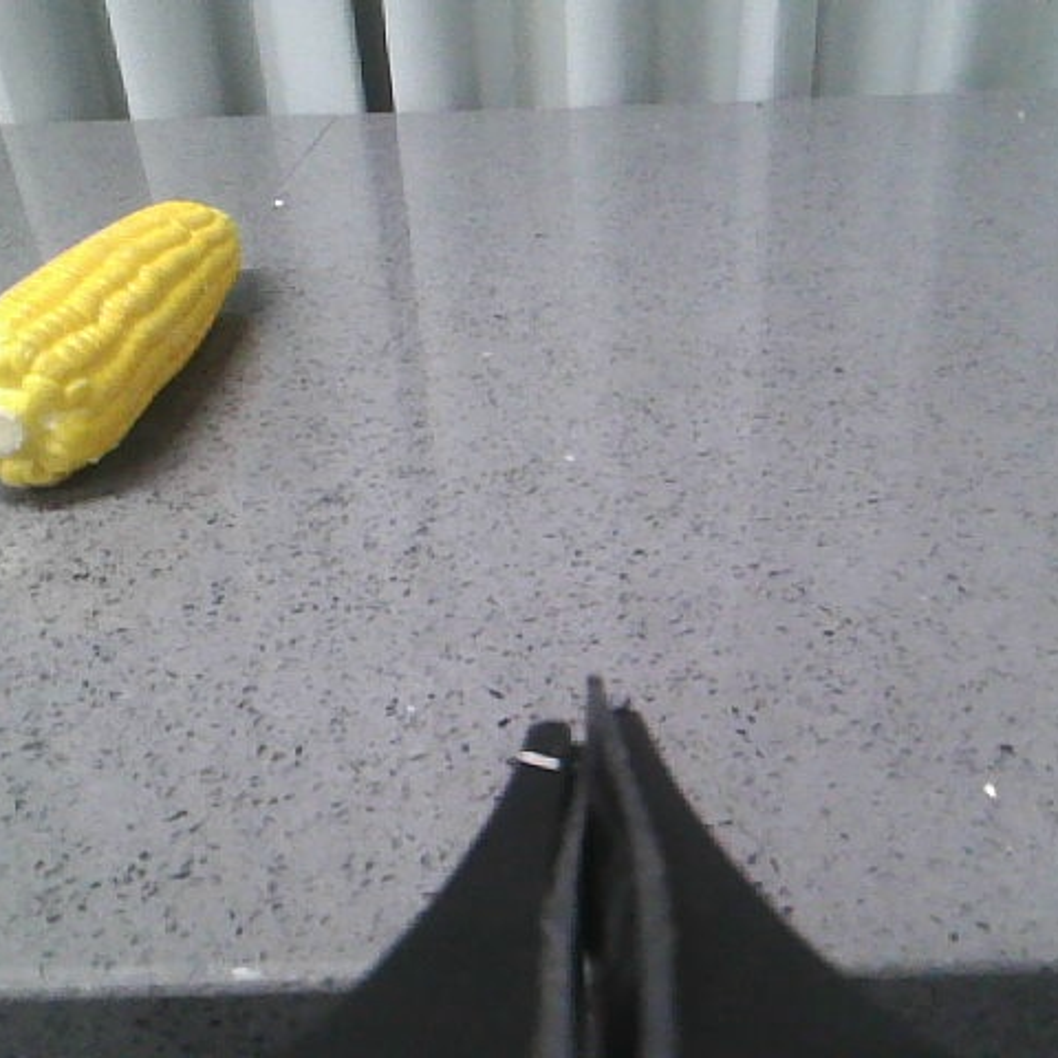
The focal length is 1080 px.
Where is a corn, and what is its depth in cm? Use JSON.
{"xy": [89, 338], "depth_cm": 28.8}
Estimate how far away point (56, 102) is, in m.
0.716
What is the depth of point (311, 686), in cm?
22.6
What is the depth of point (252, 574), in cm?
26.2
